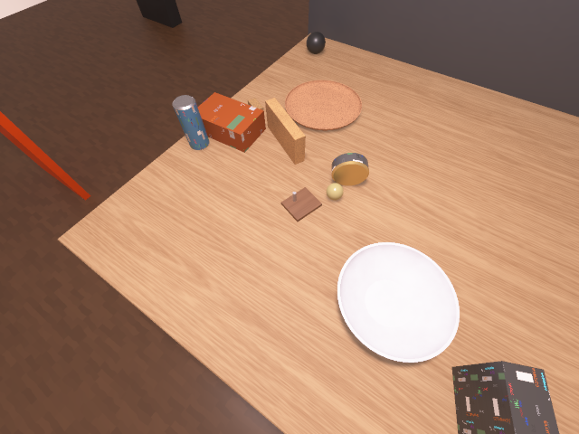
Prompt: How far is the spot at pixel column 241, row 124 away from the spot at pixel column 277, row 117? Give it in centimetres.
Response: about 9.5 centimeters

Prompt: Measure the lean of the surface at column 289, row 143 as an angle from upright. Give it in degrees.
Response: about 0°

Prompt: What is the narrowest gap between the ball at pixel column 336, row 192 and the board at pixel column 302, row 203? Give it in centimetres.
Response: about 2.1 centimeters

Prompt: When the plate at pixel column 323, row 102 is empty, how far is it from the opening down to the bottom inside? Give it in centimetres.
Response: about 1.4 centimeters

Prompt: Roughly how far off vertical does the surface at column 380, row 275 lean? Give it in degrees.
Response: about 60°

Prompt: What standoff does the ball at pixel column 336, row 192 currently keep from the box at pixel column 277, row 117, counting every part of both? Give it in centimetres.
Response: about 11.2 centimeters

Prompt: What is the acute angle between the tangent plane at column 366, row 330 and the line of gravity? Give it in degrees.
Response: about 52°

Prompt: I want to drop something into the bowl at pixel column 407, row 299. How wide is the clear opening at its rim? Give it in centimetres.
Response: about 19.6 centimeters

